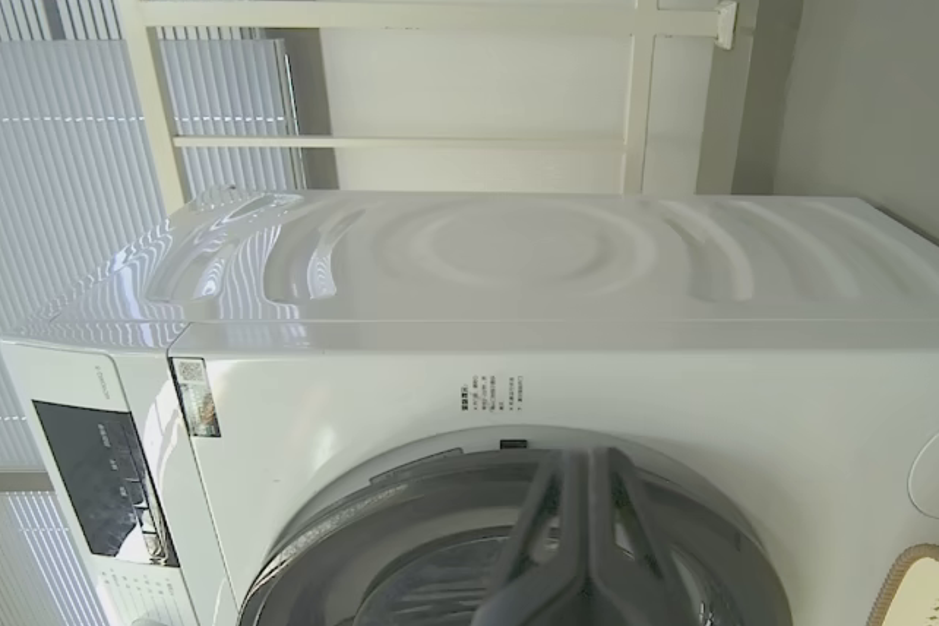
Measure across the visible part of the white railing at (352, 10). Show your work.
Physical size ≈ 75.4 cm
Edge pixels: (119, 18), (657, 0)
Size in the image = sqrt((657 - 119)^2 + (18 - 0)^2) = 538 px
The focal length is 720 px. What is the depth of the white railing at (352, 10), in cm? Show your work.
Distance from the camera = focal length * physical size / size in the image = 720 * 75.4 / 538 = 100.9 cm
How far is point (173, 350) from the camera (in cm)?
45.7
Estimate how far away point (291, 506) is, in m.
0.50
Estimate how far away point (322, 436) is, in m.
0.48
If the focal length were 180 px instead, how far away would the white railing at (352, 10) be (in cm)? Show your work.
Distance from the camera = focal length * physical size / size in the image = 180 * 75.4 / 538 = 25.2 cm
